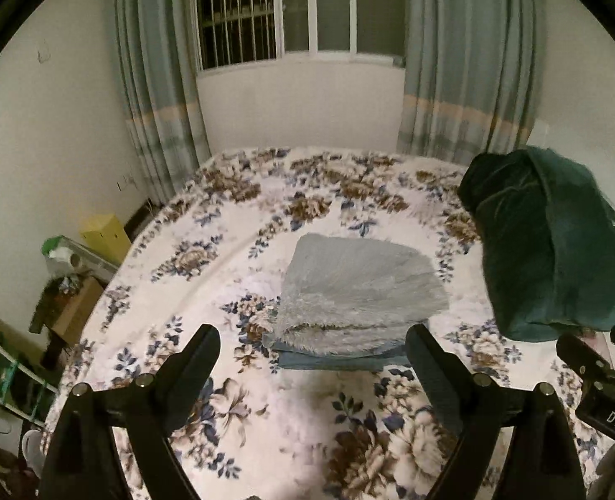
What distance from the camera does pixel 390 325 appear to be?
1.339 ft

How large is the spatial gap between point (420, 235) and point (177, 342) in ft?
2.63

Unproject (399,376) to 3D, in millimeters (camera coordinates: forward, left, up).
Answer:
(490, -203, -282)

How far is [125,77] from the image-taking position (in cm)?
111.7

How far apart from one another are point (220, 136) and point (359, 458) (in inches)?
73.16

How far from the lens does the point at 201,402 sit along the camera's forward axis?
45.0 cm

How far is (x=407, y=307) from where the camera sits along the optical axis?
0.41 metres

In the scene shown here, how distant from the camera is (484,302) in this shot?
60.1cm

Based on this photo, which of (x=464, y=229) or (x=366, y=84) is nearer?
(x=464, y=229)

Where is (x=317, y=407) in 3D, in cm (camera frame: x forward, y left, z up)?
(45.2, -1.9, -32.3)

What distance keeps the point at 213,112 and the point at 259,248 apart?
1.26m

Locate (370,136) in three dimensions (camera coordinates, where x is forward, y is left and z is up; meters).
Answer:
(1.400, -0.381, 0.688)

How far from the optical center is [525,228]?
0.54 m

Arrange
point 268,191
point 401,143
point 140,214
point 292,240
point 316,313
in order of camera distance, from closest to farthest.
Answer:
1. point 316,313
2. point 292,240
3. point 268,191
4. point 401,143
5. point 140,214

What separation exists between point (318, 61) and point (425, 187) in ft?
3.09

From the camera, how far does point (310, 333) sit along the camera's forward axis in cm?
44.2

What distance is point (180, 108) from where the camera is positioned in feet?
4.42

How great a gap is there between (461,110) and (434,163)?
40.9cm

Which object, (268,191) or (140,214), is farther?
(140,214)

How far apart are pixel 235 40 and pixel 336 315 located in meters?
1.87

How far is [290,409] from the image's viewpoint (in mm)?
449

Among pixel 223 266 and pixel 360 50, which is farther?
pixel 360 50

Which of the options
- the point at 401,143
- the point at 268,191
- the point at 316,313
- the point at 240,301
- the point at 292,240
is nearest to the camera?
the point at 316,313
